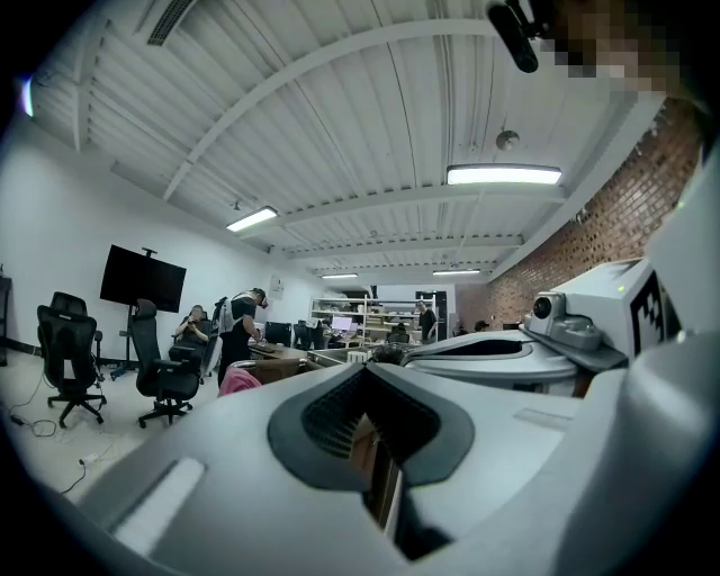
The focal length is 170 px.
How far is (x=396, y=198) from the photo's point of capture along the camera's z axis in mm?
2305
